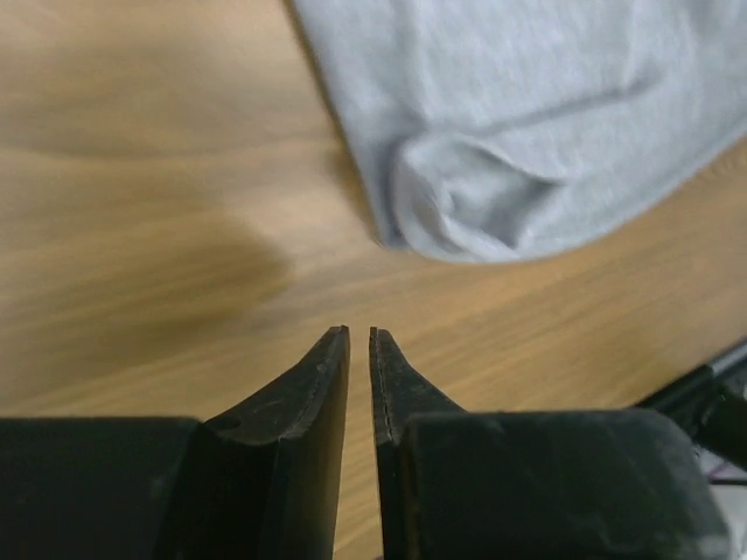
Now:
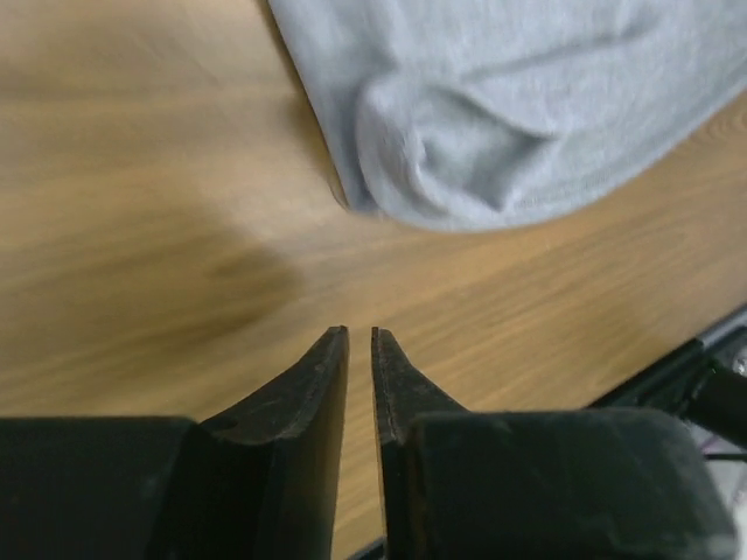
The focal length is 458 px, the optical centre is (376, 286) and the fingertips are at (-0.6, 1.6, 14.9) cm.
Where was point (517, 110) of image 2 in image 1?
[532, 159]
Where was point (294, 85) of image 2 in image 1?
[338, 141]
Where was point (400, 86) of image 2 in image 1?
[431, 144]
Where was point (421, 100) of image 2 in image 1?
[448, 154]
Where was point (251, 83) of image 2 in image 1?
[301, 139]
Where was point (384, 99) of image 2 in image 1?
[417, 156]
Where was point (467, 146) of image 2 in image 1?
[486, 189]
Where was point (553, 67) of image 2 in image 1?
[565, 120]
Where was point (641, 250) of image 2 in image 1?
[649, 279]
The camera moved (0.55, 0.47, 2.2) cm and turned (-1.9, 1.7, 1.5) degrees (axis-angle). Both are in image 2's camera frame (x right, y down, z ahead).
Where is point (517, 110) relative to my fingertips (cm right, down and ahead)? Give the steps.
Same point in image 1: (532, 159)
Lens distortion: small
Corrected for the turn = (532, 159) rotated by (1.9, -1.7, -1.5) degrees = (515, 140)
Shift in y = 140 - 110 = 30 px
Pixels from centre = 140 - 286 = -146 px
Depth = (focal length * move down - pixels from centre * move ahead) / shift = (458 * 0.47 - (-146) * 2.2) / 30 = (215.26 - (-321.2)) / 30 = 536.46 / 30 = 17.9 cm
Right of the camera ≈ 5.6 cm
Down from the camera ≈ -7.0 cm
From the fingertips = (right, down, depth) - fingertips = (5.6, -7.0, 17.9) - (-0.6, 1.6, 14.9) = (6.2, -8.6, 3.0) cm
Would closing now pinch that exact spot? no
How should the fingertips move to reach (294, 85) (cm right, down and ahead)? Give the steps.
Same point in image 1: (338, 141)
Lens distortion: small
Corrected for the turn = (338, 141) rotated by (1.9, -1.7, -1.5) degrees = (320, 125)
Shift in y = 125 - 85 = 40 px
Pixels from centre = 125 - 286 = -161 px
Depth = (focal length * move down - pixels from centre * move ahead) / shift = (458 * 0.47 - (-161) * 2.2) / 40 = (215.26 - (-354.2)) / 40 = 569.46 / 40 = 14.2 cm
Right of the camera = (x - centre x) * depth / focal length = (294 - 376) * 14.2 / 458 = -2.5 cm
Down from the camera = (y - centre y) * depth / focal length = (85 - 286) * 14.2 / 458 = -6.2 cm
From the fingertips = (right, down, depth) - fingertips = (-2.5, -6.2, 14.2) - (-0.6, 1.6, 14.9) = (-1.9, -7.8, -0.7) cm
Would closing now pinch that exact spot? no
